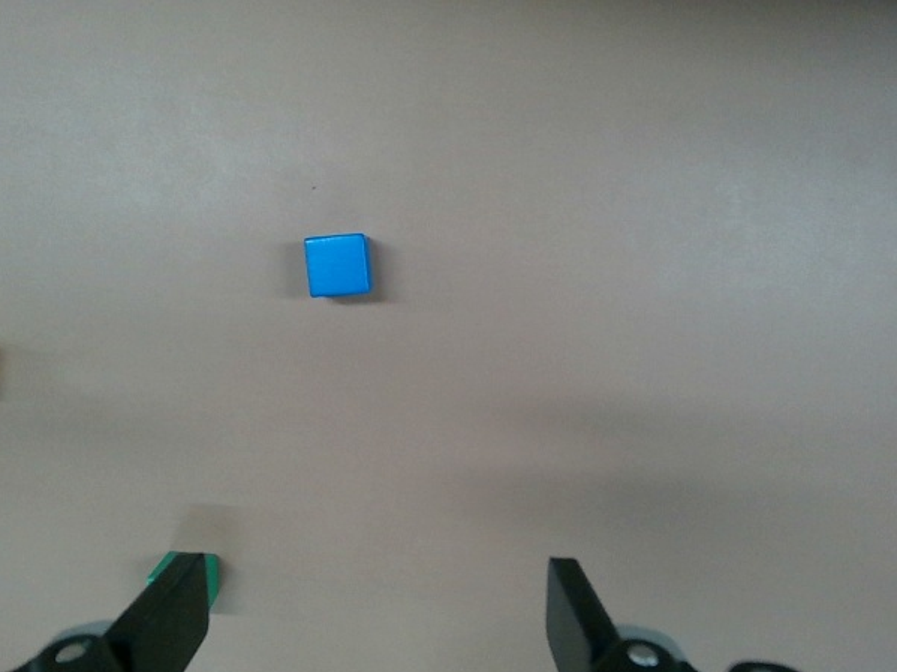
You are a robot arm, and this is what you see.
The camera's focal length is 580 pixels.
**Question:** So how far away from us is the blue block at 336,261 in this picture?
**Answer:** 479 millimetres

**Question:** In the robot's wrist image, does the tool tip move up or down to aim at the blue block at 336,261?
**Answer:** Up

**Question:** Must the end effector translate rightward to align with the blue block at 336,261? (yes/no)
**Answer:** No

